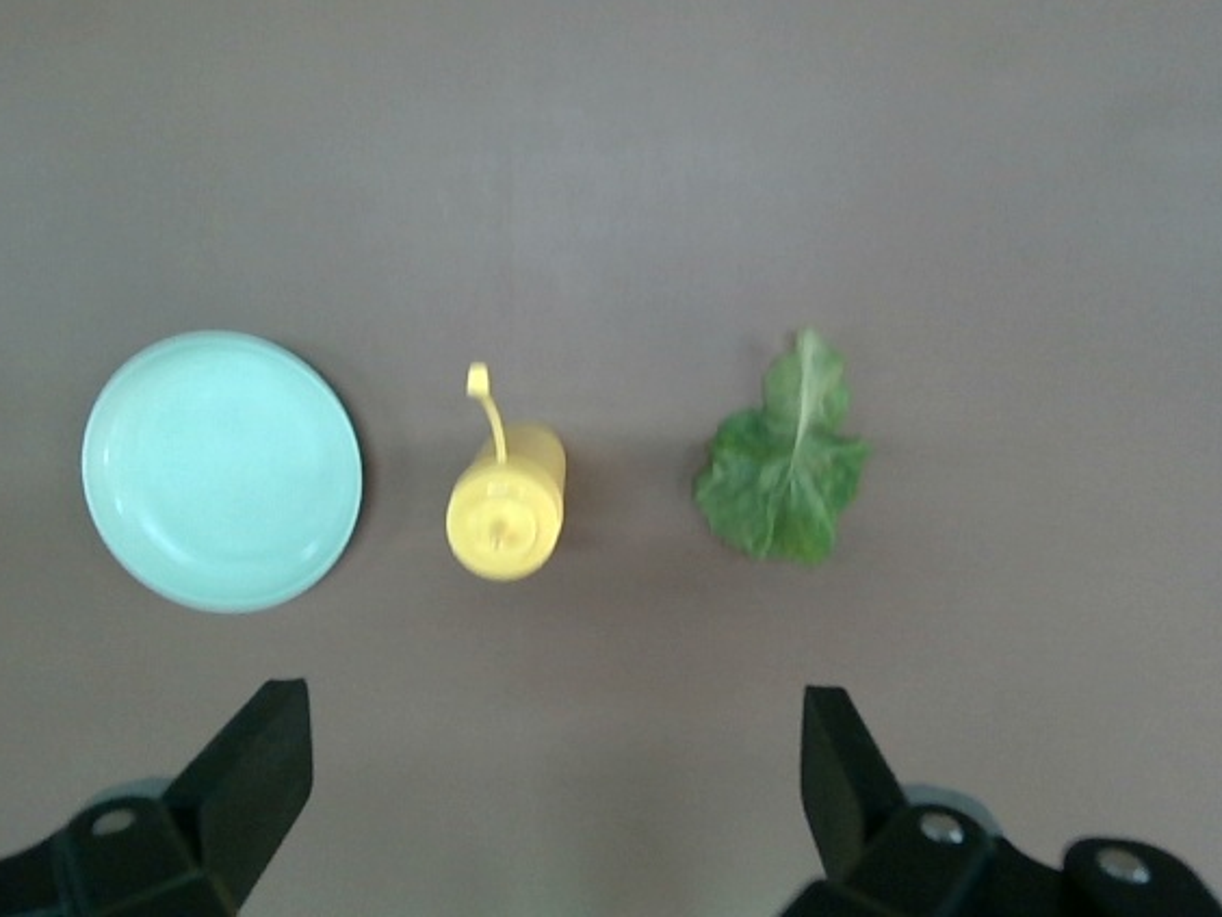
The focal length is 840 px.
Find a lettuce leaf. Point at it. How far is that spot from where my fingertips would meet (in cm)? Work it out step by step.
Where the fingertips would meet: at (563, 706), depth ~ 16.4 cm
Lettuce leaf: at (787, 465), depth ~ 60.1 cm
Forward = object depth - fingertip depth = 60.1 - 16.4 = 43.7 cm
Right of the fingertips ~ 13.1 cm
Down from the fingertips ~ -1.4 cm
Distance = sqrt(forward**2 + right**2 + down**2) = sqrt(43.7**2 + 13.1**2 + (-1.4)**2) = 45.6 cm
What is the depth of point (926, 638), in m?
0.637
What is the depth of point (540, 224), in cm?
59.7
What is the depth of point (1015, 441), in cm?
61.9
